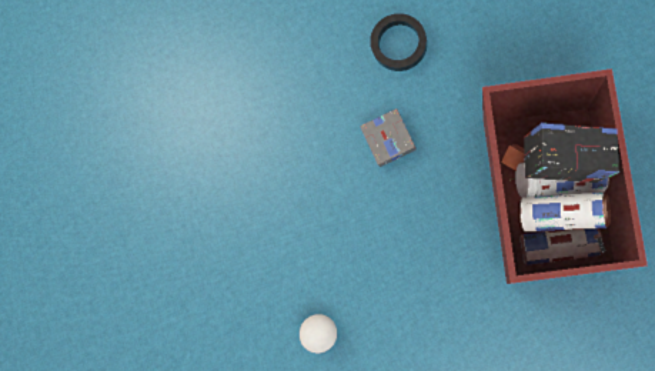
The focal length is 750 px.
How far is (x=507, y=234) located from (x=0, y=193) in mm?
972

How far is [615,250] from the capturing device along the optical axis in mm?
1223

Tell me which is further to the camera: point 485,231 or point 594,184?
point 485,231

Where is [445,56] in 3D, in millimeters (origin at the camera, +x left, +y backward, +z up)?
(-220, -1367, 240)

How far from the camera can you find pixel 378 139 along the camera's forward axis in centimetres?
134.3

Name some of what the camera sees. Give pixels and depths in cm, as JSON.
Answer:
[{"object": "ball", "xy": [318, 333], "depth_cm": 128.5}, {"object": "can", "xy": [564, 211], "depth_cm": 109.0}, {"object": "box", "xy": [388, 137], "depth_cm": 134.0}]

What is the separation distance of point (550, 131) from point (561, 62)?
0.315m

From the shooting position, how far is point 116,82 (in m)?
1.495

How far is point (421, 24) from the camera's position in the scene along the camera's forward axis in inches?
53.54

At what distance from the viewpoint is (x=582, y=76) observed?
109.4 centimetres

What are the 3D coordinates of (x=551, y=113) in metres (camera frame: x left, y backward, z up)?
(-0.403, -1.305, 0.129)

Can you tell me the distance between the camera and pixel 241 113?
1434 millimetres

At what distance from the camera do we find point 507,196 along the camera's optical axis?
1.307 metres

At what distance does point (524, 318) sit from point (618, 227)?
0.234 metres

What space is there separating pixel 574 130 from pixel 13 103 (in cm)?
107.2

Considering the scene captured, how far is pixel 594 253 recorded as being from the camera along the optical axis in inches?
48.14

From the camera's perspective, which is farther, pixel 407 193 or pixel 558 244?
pixel 407 193

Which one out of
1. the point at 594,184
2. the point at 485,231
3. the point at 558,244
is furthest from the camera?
the point at 485,231
